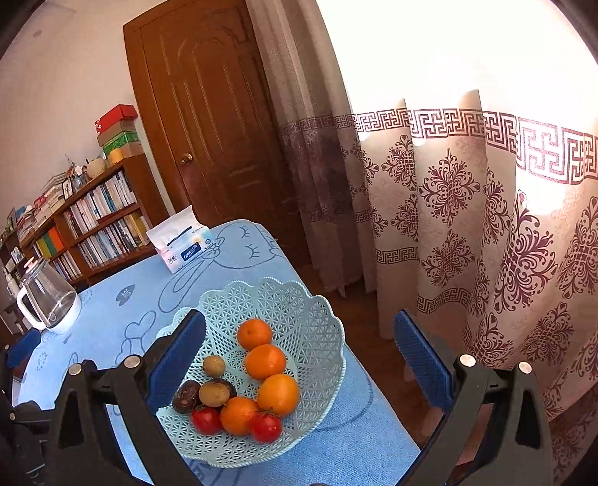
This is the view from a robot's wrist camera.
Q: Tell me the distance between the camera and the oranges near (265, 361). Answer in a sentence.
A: Seen from the camera, the oranges near (265, 361) lie at a depth of 202 millimetres.
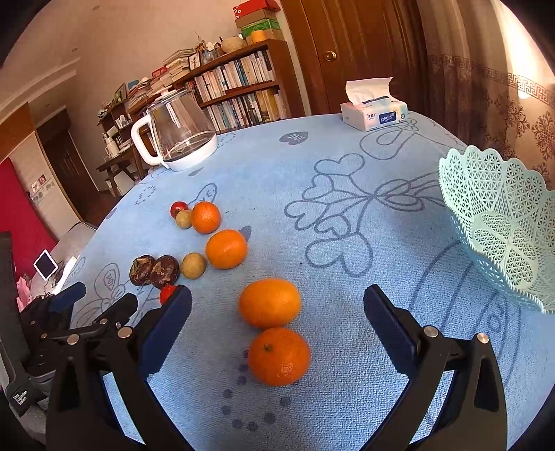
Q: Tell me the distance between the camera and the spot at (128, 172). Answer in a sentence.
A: Seen from the camera, the spot at (128, 172) lies at a depth of 2572 millimetres.
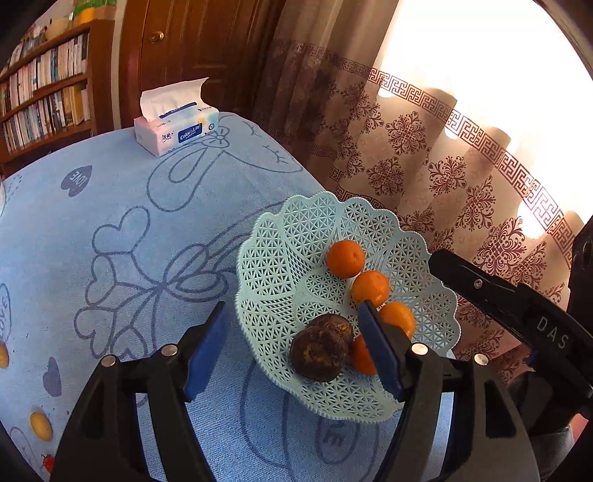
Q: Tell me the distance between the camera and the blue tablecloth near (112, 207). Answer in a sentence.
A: Seen from the camera, the blue tablecloth near (112, 207) lies at a depth of 210 millimetres.
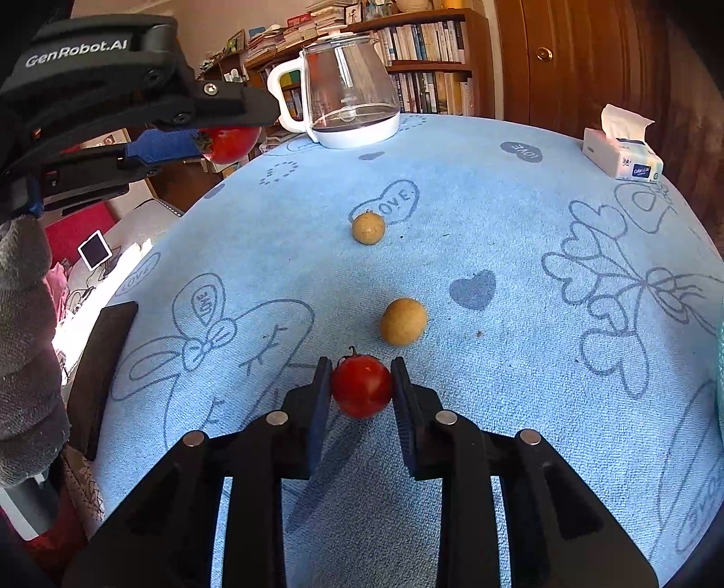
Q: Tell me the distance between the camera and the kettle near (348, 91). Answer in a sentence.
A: Seen from the camera, the kettle near (348, 91) lies at a depth of 331 millimetres.
